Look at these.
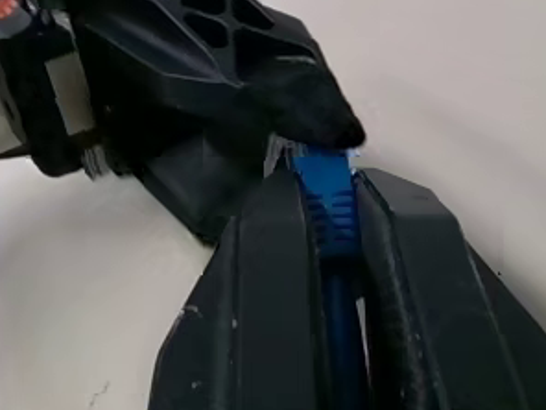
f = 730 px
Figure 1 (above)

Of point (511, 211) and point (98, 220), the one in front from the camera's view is point (511, 211).
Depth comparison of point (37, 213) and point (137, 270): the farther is point (37, 213).
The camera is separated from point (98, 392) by 0.250 m.
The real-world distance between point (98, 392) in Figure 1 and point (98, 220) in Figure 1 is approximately 0.086 m.
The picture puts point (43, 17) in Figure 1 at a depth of 0.158 m.
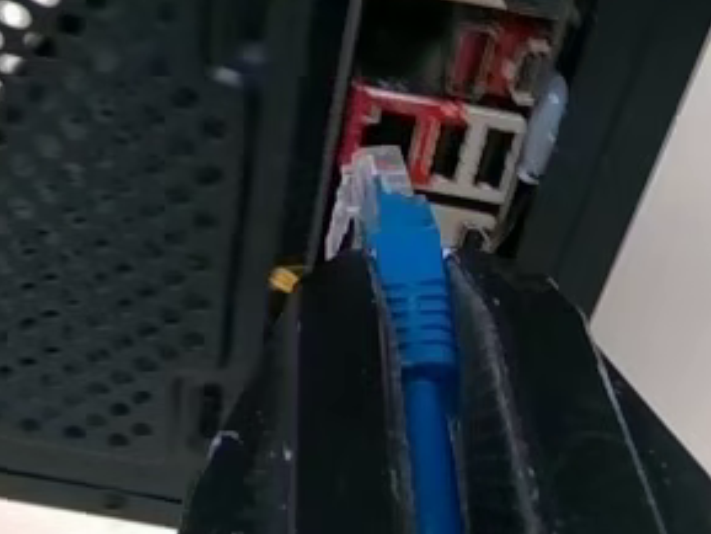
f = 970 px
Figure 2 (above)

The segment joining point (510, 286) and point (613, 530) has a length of 0.024 m.
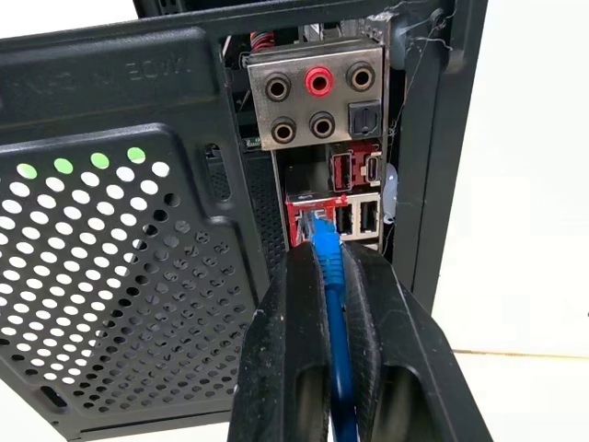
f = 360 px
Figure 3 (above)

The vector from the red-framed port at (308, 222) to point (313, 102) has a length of 0.039 m.
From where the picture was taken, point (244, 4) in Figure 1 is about 0.126 m away.
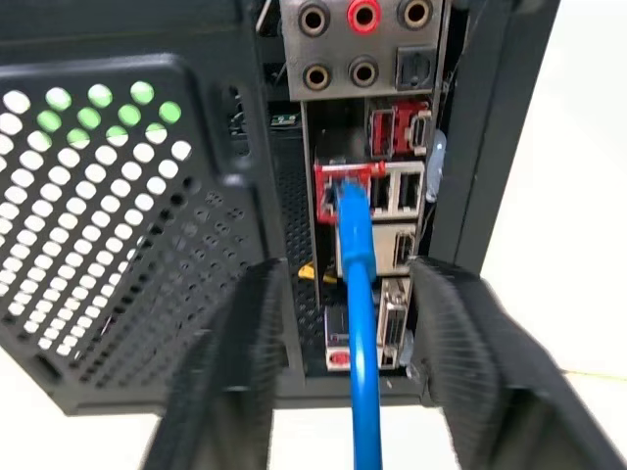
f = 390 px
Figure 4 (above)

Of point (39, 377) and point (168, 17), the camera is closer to point (168, 17).
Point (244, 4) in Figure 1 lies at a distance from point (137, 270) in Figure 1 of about 0.171 m.
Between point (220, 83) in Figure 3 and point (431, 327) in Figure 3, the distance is 0.077 m.
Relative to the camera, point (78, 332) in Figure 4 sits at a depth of 0.153 m.
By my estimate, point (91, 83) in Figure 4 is 0.094 m from the camera.
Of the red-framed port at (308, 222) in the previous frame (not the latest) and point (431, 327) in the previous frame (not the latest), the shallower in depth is point (431, 327) in the previous frame (not the latest).
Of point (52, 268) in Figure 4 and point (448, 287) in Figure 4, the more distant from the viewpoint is point (52, 268) in Figure 4.
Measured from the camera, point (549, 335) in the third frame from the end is 0.076 m away.
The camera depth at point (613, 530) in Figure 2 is 0.063 m.
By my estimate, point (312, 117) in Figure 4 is 0.110 m from the camera.
